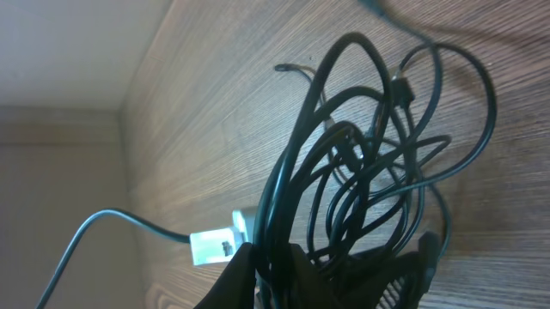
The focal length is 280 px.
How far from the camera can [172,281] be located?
62.6 cm

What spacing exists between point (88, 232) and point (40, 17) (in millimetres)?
552

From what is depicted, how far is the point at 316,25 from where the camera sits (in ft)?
0.899

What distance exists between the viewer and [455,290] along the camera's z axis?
0.640ft

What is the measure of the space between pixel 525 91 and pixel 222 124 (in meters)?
0.343

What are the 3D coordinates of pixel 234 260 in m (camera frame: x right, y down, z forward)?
(-0.011, 0.030, 0.077)

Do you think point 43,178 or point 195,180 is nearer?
point 195,180

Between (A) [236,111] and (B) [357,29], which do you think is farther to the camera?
(A) [236,111]

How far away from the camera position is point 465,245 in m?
0.189

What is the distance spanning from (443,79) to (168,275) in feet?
2.211

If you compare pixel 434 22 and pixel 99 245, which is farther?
pixel 99 245

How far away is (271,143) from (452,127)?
0.192 metres

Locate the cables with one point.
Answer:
(361,154)

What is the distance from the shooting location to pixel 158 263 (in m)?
0.693

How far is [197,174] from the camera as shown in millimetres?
496

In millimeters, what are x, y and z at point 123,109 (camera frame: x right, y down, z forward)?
(-465, -139, 866)

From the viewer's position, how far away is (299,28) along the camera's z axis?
291 millimetres

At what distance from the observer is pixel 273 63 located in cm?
32.5
